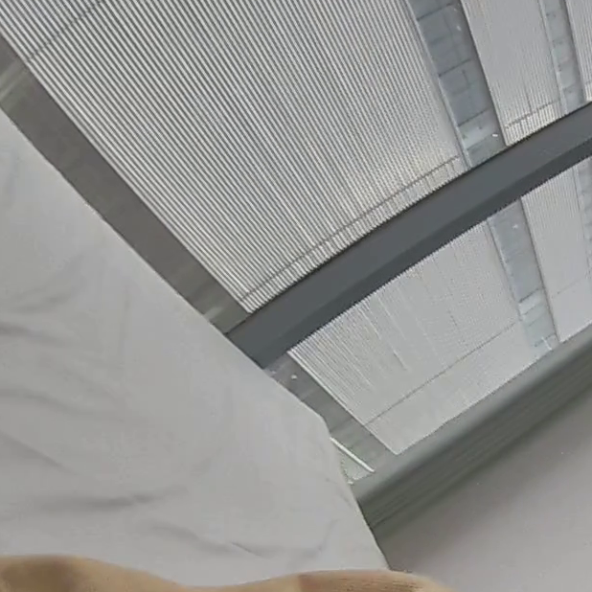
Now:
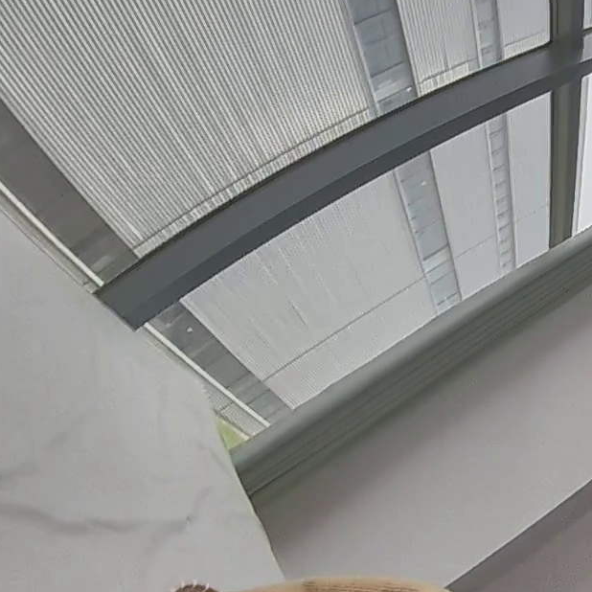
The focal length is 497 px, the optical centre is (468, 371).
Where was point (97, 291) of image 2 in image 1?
[223, 334]
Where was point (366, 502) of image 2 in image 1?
[480, 538]
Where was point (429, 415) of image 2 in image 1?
[542, 451]
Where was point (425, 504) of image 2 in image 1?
[540, 540]
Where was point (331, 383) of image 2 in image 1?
[446, 421]
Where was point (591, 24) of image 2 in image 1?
out of view
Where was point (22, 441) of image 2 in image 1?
[171, 465]
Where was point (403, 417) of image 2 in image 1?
[516, 453]
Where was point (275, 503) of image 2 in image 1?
[389, 539]
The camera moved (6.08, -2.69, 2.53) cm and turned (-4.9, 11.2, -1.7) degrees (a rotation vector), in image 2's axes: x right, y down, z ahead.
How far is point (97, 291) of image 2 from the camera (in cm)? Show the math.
Same point in image 1: (223, 334)
Lens distortion: too large to triangulate
Estimated depth ≈ 119.3 cm
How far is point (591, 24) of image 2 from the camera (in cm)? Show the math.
Same point in image 1: out of view, so can't triangulate
Estimated depth ≈ 155.2 cm
